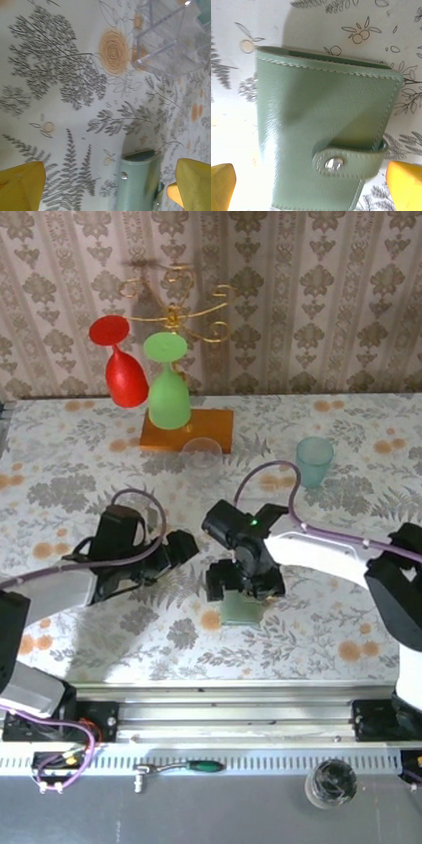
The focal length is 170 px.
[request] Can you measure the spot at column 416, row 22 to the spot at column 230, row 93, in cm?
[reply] Roughly 11.7 cm in a straight line.
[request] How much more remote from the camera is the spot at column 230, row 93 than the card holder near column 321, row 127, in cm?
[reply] The spot at column 230, row 93 is farther by 2.6 cm.
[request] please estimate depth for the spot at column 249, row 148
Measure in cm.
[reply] Looks like 13.4 cm.
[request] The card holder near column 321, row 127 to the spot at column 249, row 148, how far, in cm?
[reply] Around 7.5 cm.
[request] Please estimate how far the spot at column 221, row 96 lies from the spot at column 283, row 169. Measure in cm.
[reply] The distance is about 6.6 cm.
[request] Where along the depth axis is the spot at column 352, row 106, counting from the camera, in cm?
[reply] Looks like 8.5 cm.
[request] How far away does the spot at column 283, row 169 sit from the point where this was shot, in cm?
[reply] Its depth is about 10.2 cm.
